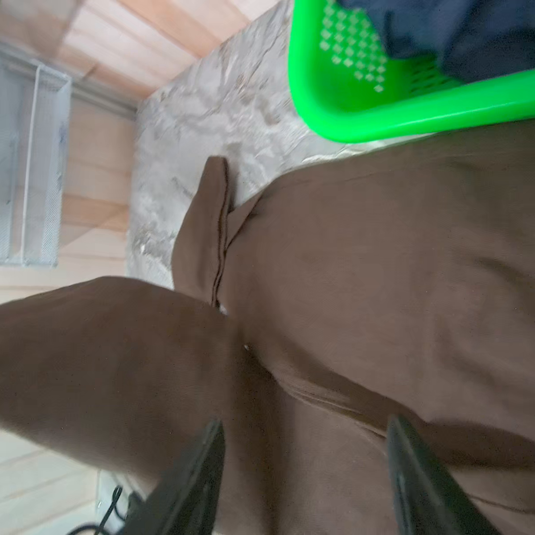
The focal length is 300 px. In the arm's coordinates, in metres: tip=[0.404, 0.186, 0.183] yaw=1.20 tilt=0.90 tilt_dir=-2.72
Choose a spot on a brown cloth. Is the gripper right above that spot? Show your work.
Brown cloth: pixel (500, 281)
Spot straight below the gripper: (450, 356)
Offset right in the image ≈ 0.034 m
Offset up in the image ≈ 0.050 m
Image right, in the arm's axes = (cos(yaw), sin(yaw)) = (cos(1.20), sin(1.20)) = (0.362, 0.932)
Image up, in the arm's axes = (-sin(yaw), cos(yaw)) = (-0.932, 0.362)
Move = offset right · image right + offset up · image up = 0.034 · (0.362, 0.932) + 0.050 · (-0.932, 0.362) = (-0.034, 0.050) m
New position = tip + move = (0.404, 0.186) + (-0.034, 0.050) = (0.370, 0.236) m
Distance to move = √((-0.034)² + 0.050²) = 0.060 m
Lined up (within 0.02 m)? 0.060 ≥ 0.02, so no
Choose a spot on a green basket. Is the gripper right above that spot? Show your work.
Green basket: pixel (363, 97)
Spot straight below the gripper: (450, 356)
Offset right in the image ≈ -0.035 m
Offset up in the image ≈ 0.179 m
Image right, in the arm's axes = (cos(yaw), sin(yaw)) = (cos(1.20), sin(1.20)) = (0.362, 0.932)
Image up, in the arm's axes = (-sin(yaw), cos(yaw)) = (-0.932, 0.362)
Move = offset right · image right + offset up · image up = -0.035 · (0.362, 0.932) + 0.179 · (-0.932, 0.362) = (-0.179, 0.032) m
New position = tip + move = (0.404, 0.186) + (-0.179, 0.032) = (0.225, 0.218) m
Distance to move = √((-0.179)² + 0.032²) = 0.182 m
Lined up (within 0.02 m)? 0.182 ≥ 0.02, so no
